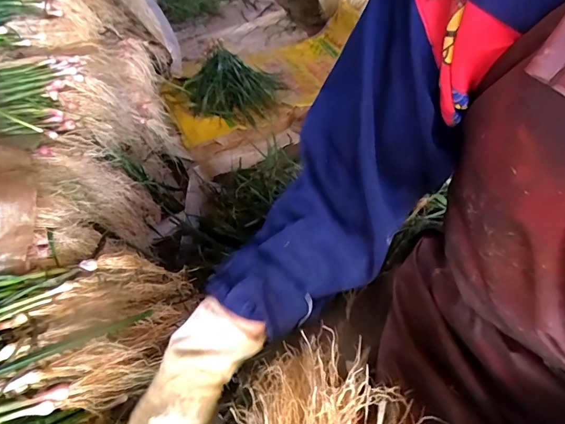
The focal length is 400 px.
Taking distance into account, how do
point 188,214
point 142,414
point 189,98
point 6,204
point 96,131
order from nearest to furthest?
point 142,414, point 6,204, point 96,131, point 188,214, point 189,98

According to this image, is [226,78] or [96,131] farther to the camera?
[226,78]

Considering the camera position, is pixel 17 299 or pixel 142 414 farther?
pixel 17 299

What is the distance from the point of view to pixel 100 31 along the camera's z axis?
0.828 metres

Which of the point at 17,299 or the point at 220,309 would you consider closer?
the point at 220,309

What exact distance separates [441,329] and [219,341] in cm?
21.3

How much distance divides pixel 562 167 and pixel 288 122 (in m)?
1.070

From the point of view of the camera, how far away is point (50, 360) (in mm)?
423

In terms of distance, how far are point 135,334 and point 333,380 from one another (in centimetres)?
26.9

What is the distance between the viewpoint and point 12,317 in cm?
44.9

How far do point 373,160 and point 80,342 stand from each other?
369mm

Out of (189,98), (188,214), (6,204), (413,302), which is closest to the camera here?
(413,302)

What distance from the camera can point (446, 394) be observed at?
35.8 centimetres

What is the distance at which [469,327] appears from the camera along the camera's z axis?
1.211 feet

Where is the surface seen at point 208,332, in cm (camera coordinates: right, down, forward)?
(-6.6, 10.7, 35.8)

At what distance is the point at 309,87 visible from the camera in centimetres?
131.0

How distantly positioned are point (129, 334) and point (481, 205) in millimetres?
410

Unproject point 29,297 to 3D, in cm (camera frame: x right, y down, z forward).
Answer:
(-29.8, 10.0, 46.9)

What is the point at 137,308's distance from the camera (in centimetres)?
51.8

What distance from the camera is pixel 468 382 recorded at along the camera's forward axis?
35.7 centimetres

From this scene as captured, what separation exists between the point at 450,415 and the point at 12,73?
2.647 ft

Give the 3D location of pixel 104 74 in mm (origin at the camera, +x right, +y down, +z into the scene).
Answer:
(-338, -260, 740)

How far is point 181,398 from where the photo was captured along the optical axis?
337mm
